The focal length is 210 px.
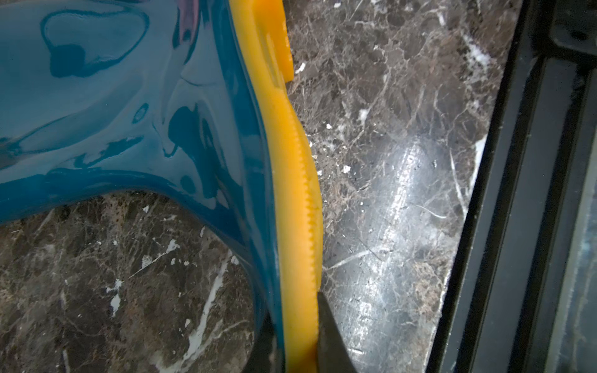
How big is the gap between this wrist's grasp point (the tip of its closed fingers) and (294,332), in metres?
0.040

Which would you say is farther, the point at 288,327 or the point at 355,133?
the point at 355,133

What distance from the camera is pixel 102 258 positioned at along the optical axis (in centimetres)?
16.0

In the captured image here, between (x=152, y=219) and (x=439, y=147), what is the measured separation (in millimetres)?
219

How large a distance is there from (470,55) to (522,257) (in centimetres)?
13.8

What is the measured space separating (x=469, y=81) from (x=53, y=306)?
35.0 cm

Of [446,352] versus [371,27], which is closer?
[446,352]

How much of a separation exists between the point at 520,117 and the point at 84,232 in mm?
335

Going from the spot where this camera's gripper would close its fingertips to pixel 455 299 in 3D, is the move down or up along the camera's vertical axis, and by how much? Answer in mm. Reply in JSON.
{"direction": "down", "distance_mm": 20}

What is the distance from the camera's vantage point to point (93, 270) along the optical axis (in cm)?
15.9

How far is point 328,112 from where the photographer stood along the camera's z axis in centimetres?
15.9

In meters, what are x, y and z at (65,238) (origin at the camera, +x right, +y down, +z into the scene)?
(-0.181, 0.039, 0.164)

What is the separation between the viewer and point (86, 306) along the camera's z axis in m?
0.156

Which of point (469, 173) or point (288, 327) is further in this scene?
point (469, 173)

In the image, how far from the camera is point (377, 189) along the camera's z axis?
0.150 metres

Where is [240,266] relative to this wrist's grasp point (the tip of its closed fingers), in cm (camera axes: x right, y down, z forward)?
(-4.0, 0.4, 5.5)

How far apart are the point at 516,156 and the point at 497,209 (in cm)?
3.7

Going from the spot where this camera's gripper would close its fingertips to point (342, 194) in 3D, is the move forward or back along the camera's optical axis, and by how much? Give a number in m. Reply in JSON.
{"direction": "forward", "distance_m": 0.056}

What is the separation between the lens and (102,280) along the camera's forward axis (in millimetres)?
158

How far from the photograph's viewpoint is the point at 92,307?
15.6 centimetres

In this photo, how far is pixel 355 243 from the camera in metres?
0.147

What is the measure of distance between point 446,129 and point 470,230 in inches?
2.68

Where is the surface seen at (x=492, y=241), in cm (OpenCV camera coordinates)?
(13.2, 3.5, 14.0)

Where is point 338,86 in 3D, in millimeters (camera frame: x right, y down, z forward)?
(33, -71, 160)

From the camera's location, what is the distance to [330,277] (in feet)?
0.478
